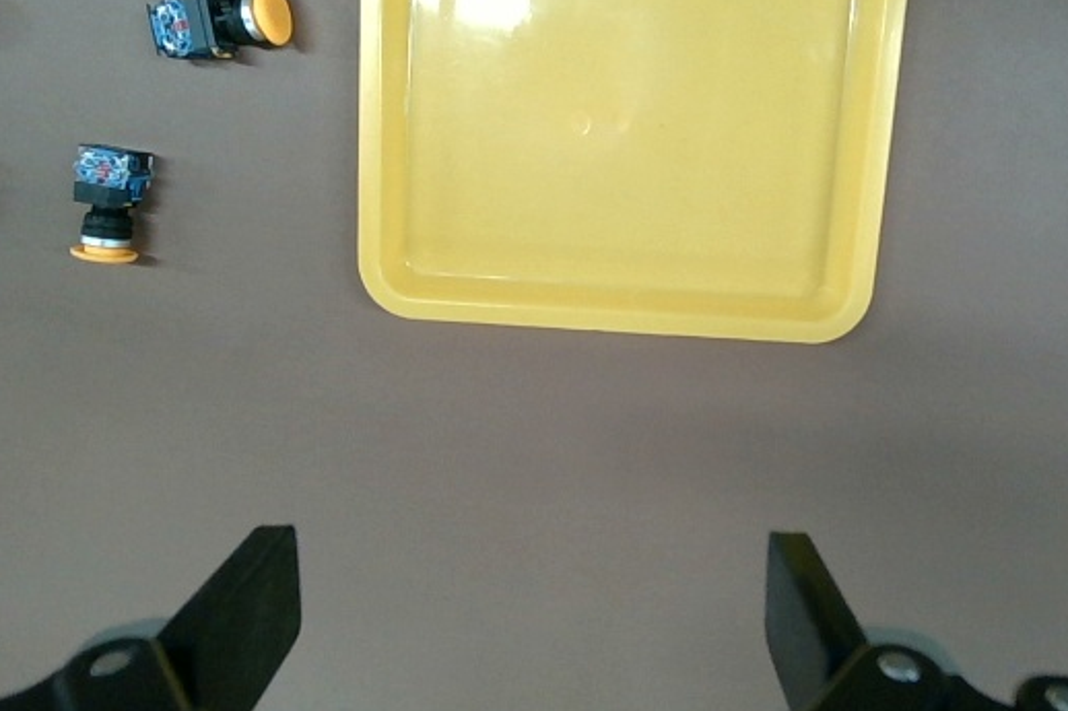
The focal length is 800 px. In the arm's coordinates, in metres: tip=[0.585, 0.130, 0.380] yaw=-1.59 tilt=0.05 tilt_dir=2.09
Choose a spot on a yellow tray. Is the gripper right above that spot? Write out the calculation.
Yellow tray: at (625, 112)
Going straight down, the gripper lands at: (593, 268)
Gap right in the image ~ 0.023 m
Gap up in the image ~ 0.103 m
Image right, in the arm's axes = (cos(yaw), sin(yaw)) = (cos(-1.59), sin(-1.59)) = (-0.019, -1.000)
Image up, in the arm's axes = (-sin(yaw), cos(yaw)) = (1.000, -0.019)
Move = gap right * image right + gap up * image up = 0.023 * (-0.019, -1.000) + 0.103 * (1.000, -0.019) = (0.103, -0.025) m
Target = tip + move = (0.585, 0.130) + (0.103, -0.025) = (0.688, 0.105) m
Distance to move = sqrt(0.103**2 + (-0.025)**2) = 0.106 m
Lined up (within 0.02 m)? 0.106 >= 0.02, so no
